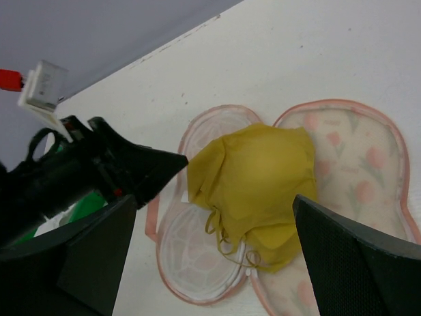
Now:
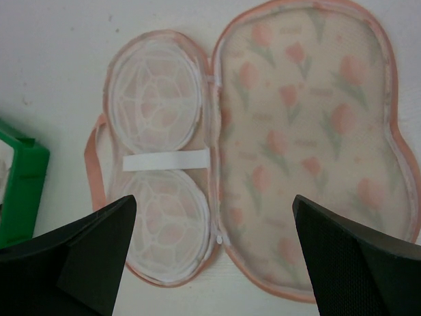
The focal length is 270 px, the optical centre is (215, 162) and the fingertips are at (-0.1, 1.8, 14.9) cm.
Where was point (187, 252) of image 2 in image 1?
[217, 278]
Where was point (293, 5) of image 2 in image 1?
[336, 106]
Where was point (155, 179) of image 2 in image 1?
[206, 212]
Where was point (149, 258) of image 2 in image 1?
[183, 277]
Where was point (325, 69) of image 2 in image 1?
[355, 153]
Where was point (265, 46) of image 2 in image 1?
[311, 130]
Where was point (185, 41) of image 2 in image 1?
[253, 115]
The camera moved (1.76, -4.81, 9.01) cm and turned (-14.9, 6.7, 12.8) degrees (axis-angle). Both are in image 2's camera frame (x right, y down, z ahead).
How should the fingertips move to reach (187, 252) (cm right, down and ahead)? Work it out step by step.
Same point in image 1: (217, 278)
Lens distortion: small
Without the rotation = (217, 278) rotated by (14.9, -6.7, -12.8) degrees = (203, 203)
Disparity in y = 203 - 252 = -49 px
Pixels from centre = 203 - 162 = 41 px
Depth = (focal length * move down - pixels from centre * move ahead) / disparity = (270 * (-4.81) - 41 * 9.01) / (-49) = (-1298.7 - 369.41) / (-49) = -1668.11 / (-49) = 34.0 cm
Right of the camera: about -3.5 cm
Down from the camera: about 11.6 cm
From the fingertips = (right, down, depth) - fingertips = (-3.5, 11.6, 34.0) - (-0.1, 1.8, 14.9) = (-3.4, 9.8, 19.1) cm
Between the fingers? no
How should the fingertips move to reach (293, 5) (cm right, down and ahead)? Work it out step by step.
Same point in image 1: (336, 106)
Lens distortion: small
Without the rotation = (336, 106) rotated by (14.9, -6.7, -12.8) degrees = (286, 7)
Disparity in x = 286 - 293 = -7 px, too small to triangulate
Depth: about 28.2 cm
Right of the camera: about 8.3 cm
Down from the camera: about -16.6 cm
From the fingertips = (right, down, depth) - fingertips = (8.3, -16.6, 28.2) - (-0.1, 1.8, 14.9) = (8.4, -18.4, 13.3) cm
Between the fingers? no
